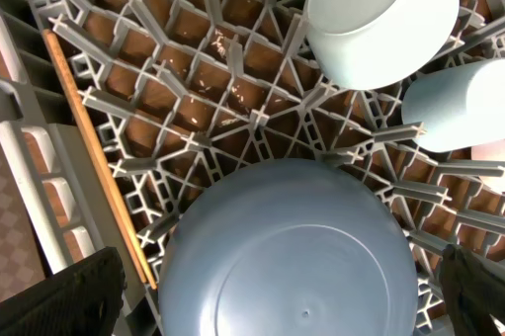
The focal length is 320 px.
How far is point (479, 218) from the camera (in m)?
0.294
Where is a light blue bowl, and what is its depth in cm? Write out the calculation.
Location: (381, 30)
Opposite edges: (306, 35), (448, 35)
Span in the image = 448 - 306 = 142 px
True span ≈ 10.1 cm
Distance from the camera = focal length · true span / span in the image = 320 · 10.1 / 142 = 22.8 cm
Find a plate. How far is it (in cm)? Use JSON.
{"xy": [288, 257], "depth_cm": 20.5}
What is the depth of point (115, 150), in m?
0.298
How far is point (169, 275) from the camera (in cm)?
21.4
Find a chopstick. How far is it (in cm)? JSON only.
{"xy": [95, 158], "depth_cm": 28.2}
